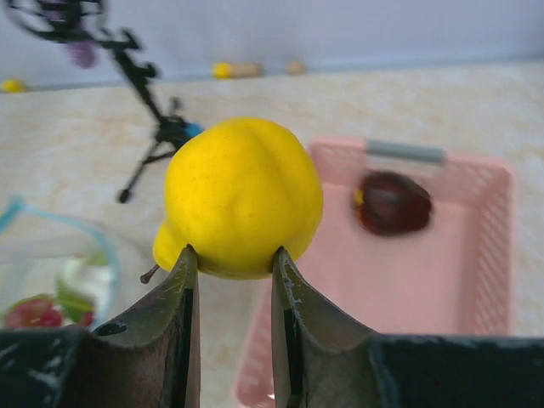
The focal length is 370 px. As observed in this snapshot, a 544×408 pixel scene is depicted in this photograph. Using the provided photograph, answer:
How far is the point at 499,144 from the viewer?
0.48 m

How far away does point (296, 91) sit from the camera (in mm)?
580

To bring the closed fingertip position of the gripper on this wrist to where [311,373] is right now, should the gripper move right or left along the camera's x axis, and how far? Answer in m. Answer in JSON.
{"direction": "right", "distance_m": 0.016}

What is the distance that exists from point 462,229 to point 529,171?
0.387ft

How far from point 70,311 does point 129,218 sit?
0.803 feet

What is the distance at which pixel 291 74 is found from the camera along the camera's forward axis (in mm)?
600

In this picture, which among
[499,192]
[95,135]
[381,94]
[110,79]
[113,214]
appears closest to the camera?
[499,192]

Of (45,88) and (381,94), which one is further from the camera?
(45,88)

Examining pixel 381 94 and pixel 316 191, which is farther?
pixel 381 94

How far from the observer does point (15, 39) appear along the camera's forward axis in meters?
0.62

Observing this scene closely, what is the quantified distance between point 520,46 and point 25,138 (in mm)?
809

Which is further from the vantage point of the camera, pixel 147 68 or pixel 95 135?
pixel 95 135

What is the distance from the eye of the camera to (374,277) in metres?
0.42

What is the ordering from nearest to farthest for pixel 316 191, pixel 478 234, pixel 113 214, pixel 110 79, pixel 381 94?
pixel 316 191 → pixel 478 234 → pixel 113 214 → pixel 381 94 → pixel 110 79

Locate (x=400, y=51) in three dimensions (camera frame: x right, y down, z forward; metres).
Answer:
(0.197, -0.234, 0.575)

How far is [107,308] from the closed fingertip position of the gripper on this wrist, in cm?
19.7

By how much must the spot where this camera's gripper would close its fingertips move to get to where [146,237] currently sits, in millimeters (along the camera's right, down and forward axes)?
(-159, 24, 344)

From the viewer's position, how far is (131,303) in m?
0.45

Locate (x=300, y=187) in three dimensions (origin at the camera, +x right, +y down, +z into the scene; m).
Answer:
(0.011, -0.007, 0.147)

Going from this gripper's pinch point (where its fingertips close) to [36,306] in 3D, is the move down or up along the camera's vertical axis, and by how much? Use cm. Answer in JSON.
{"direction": "down", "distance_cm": 5.8}

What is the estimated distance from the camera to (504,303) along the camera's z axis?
0.32 metres

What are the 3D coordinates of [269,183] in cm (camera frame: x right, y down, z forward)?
(-0.1, -0.8, 13.7)

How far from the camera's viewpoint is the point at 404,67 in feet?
1.91

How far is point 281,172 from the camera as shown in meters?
0.14

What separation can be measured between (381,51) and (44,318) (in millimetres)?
564

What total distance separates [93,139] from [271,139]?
0.55m

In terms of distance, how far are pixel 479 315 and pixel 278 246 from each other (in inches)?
12.45
